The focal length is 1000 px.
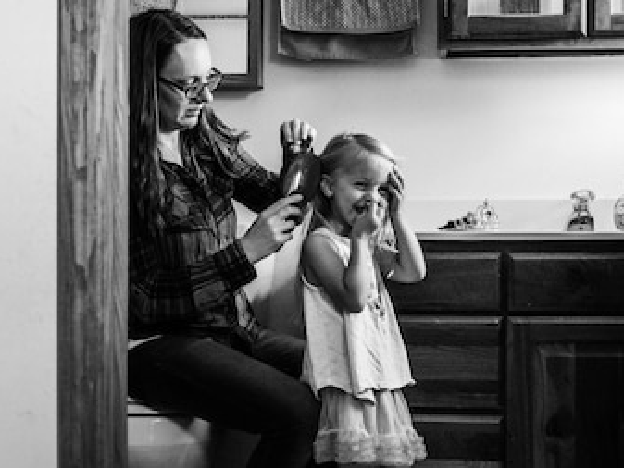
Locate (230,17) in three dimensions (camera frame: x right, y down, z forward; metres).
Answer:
(-0.22, -0.58, 2.68)

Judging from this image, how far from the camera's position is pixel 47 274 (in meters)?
1.22

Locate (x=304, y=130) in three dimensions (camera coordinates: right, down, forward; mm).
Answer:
(-16, -228, 2199)

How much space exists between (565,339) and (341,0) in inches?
42.8

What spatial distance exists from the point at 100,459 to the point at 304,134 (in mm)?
1137

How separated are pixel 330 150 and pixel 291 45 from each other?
669 millimetres

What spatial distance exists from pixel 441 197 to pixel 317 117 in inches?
15.8

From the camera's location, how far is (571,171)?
268cm

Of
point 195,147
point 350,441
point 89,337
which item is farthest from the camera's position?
point 195,147

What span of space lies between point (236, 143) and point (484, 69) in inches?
31.1

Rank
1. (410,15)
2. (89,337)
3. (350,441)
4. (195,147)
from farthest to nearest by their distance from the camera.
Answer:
(410,15) → (195,147) → (350,441) → (89,337)

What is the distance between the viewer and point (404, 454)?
1.86 metres

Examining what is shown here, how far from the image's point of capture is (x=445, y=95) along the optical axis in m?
2.71

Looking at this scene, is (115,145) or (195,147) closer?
(115,145)

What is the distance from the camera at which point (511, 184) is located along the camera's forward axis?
2688 mm

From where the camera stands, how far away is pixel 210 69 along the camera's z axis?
2081 millimetres

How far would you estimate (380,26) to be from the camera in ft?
8.72

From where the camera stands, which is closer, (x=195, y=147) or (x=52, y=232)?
(x=52, y=232)

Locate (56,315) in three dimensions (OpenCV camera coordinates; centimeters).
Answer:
(-31, 10, 121)

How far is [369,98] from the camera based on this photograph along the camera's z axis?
8.93 ft

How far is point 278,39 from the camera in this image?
2696mm

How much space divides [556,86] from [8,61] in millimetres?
1784

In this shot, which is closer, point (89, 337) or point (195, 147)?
point (89, 337)
